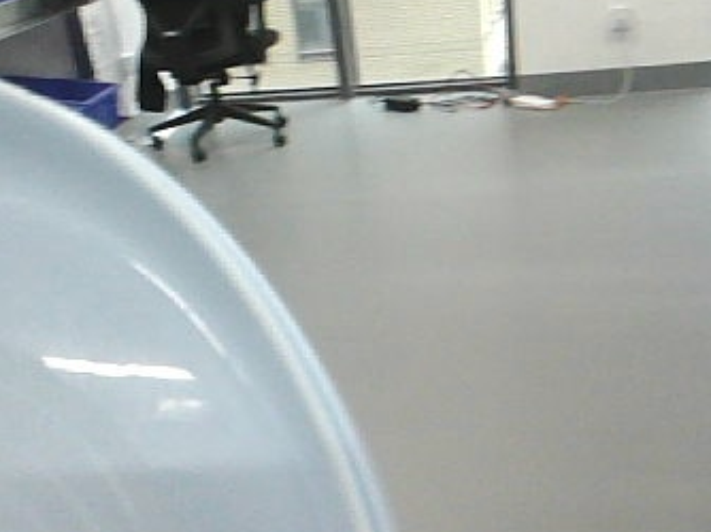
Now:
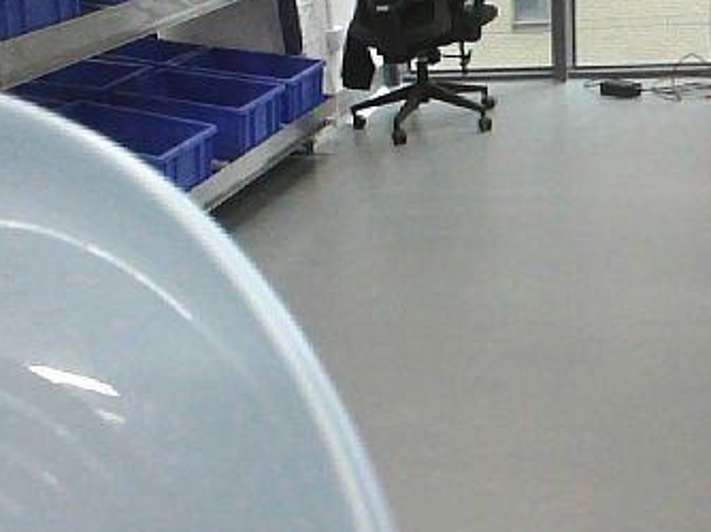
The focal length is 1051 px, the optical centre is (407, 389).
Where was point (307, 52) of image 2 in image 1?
[100, 76]
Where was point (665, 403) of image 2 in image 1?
[466, 362]
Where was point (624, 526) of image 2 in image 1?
[440, 461]
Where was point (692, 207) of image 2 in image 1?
[475, 201]
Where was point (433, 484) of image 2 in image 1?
hidden
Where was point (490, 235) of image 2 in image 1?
[297, 237]
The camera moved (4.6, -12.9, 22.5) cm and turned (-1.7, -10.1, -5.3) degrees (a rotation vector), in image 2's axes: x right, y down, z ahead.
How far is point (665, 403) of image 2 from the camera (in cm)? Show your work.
Same point in image 1: (466, 362)
Lens distortion: small
Without the rotation = (466, 362) rotated by (1.7, 10.1, 5.3) degrees = (659, 344)
Parallax in y = 344 - 403 = -59 px
Pixels from centre = 344 - 389 = -45 px
Depth = (focal length * move down - pixels from centre * move ahead) / parallax = (1051 * (-12.9) - (-45) * 22.5) / (-59) = (-13557.9 - (-1012.5)) / (-59) = -12545.4 / (-59) = 212.6 cm
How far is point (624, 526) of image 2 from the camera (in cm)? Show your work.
Same point in image 1: (440, 461)
Lens distortion: small
Without the rotation = (440, 461) rotated by (1.7, 10.1, 5.3) degrees = (622, 442)
Parallax in y = 442 - 526 = -84 px
Pixels from centre = 442 - 389 = 53 px
Depth = (focal length * move down - pixels from centre * move ahead) / parallax = (1051 * (-12.9) - 53 * 22.5) / (-84) = (-13557.9 - 1192.5) / (-84) = -14750.4 / (-84) = 175.6 cm
